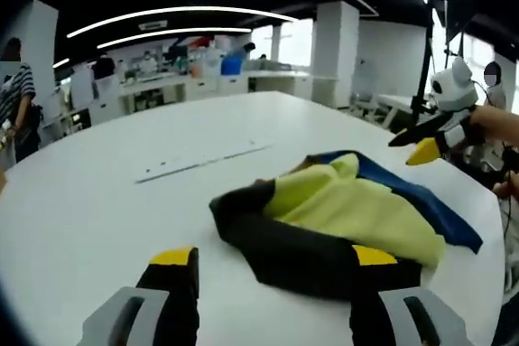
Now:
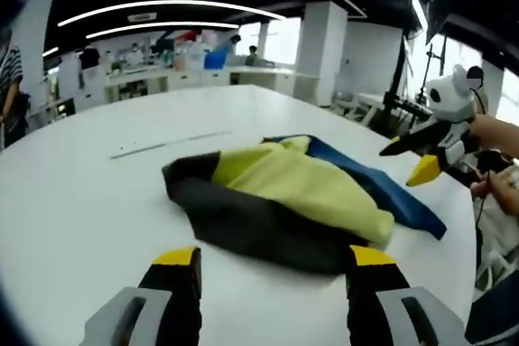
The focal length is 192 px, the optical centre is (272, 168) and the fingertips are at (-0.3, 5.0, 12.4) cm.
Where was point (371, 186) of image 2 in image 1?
[425, 209]
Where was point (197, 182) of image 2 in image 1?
[252, 218]
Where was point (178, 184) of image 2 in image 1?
[230, 222]
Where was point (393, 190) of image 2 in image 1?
[438, 208]
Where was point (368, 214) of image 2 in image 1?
[430, 244]
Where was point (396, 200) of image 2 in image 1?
[442, 218]
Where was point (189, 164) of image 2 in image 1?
[240, 197]
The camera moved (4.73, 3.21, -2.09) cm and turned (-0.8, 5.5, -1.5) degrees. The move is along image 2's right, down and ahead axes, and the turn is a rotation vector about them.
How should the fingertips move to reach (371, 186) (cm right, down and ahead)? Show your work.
In image 1: (425, 209)
Lens distortion: too large to triangulate
Depth ~ 25.2 cm
Right of the camera ~ 14.4 cm
Down from the camera ~ 2.6 cm
From the fingertips = (right, down, depth) - fingertips = (14.4, 2.6, 25.2) - (-0.3, 5.0, 12.4) = (14.7, -2.4, 12.8) cm
If I closed now, would that point be between the fingertips? no
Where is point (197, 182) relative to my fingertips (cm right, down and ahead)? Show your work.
In image 1: (252, 218)
Lens distortion: too large to triangulate
Depth ~ 21.2 cm
Right of the camera ~ -8.8 cm
Down from the camera ~ 1.6 cm
From the fingertips = (right, down, depth) - fingertips = (-8.8, 1.6, 21.2) - (-0.3, 5.0, 12.4) = (-8.5, -3.4, 8.8) cm
If I closed now, would that point be between the fingertips? no
